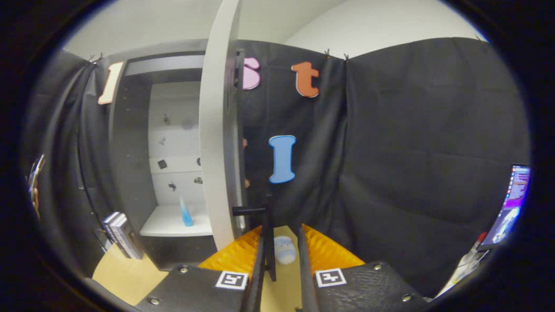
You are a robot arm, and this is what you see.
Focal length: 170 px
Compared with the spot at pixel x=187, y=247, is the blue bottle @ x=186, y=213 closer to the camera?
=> yes
